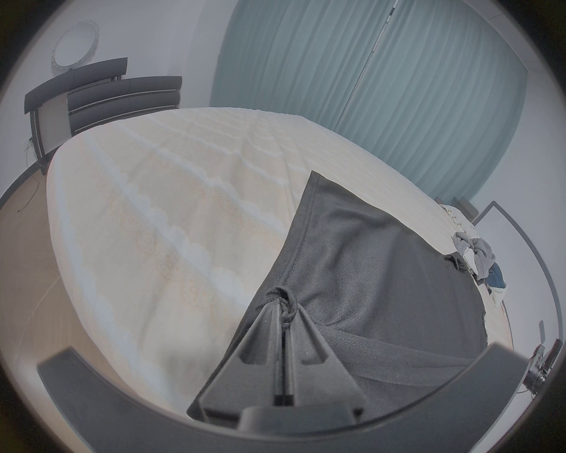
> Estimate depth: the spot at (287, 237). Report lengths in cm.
About 14.4 cm.
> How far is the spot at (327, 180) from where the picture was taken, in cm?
About 23.7 cm.
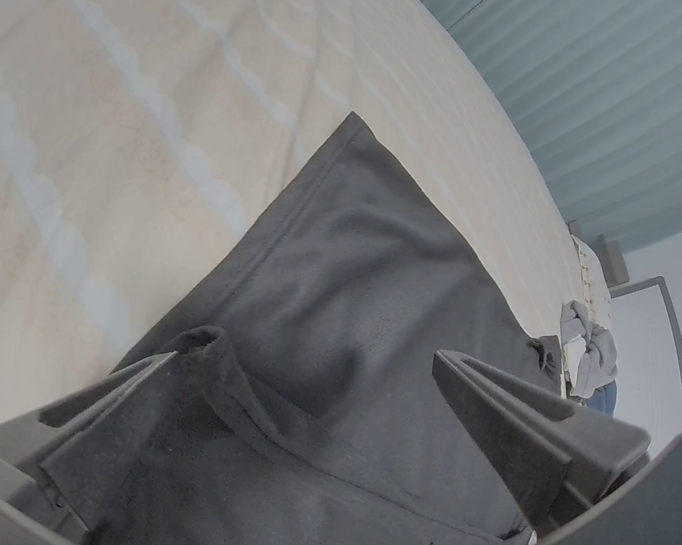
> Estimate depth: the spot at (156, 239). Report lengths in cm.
About 10.8 cm.
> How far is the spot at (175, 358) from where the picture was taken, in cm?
About 8.9 cm.
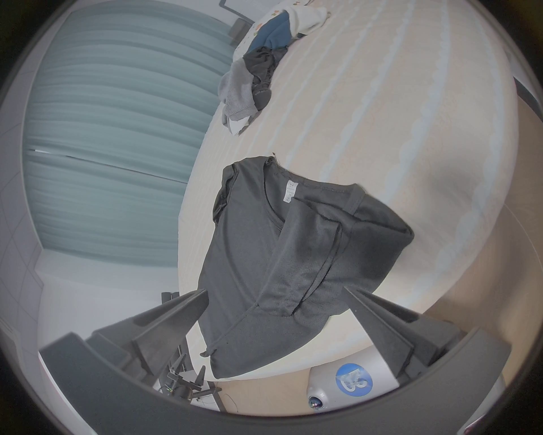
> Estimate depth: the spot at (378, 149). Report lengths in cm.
About 12.3 cm.
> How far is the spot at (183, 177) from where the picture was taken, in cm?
About 146.8 cm.
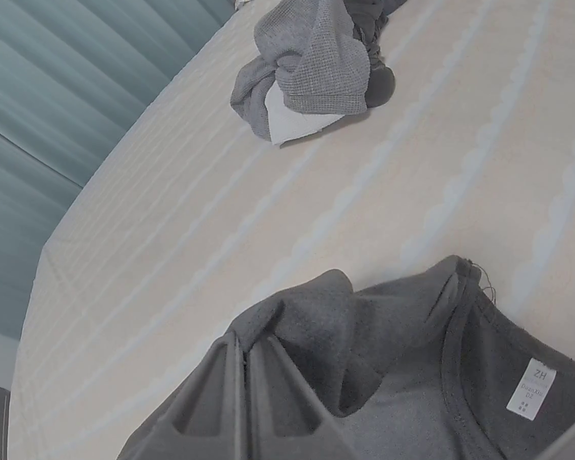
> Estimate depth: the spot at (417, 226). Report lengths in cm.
About 20.4 cm.
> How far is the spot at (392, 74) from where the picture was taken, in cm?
About 26.5 cm.
